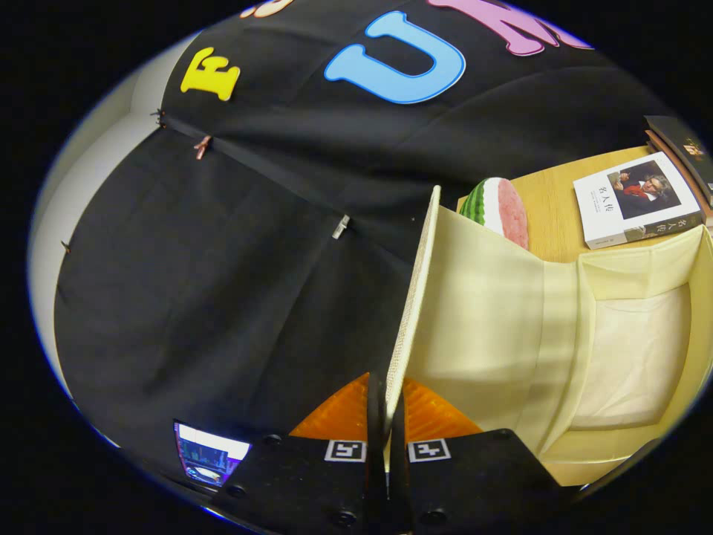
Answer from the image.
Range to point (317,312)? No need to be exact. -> 90 centimeters
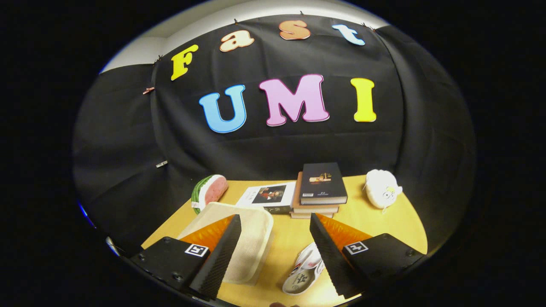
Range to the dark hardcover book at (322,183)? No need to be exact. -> 52 centimeters
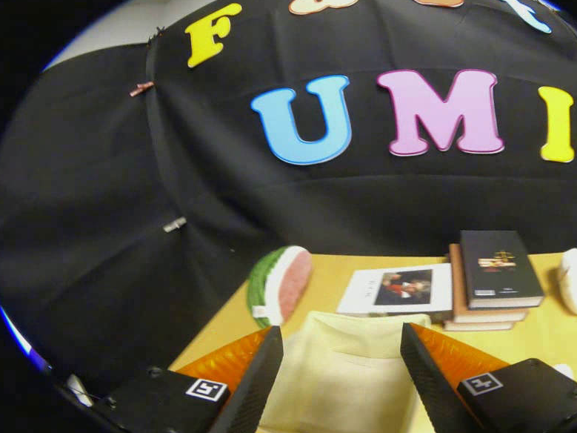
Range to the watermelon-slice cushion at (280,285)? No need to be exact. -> 59 centimeters
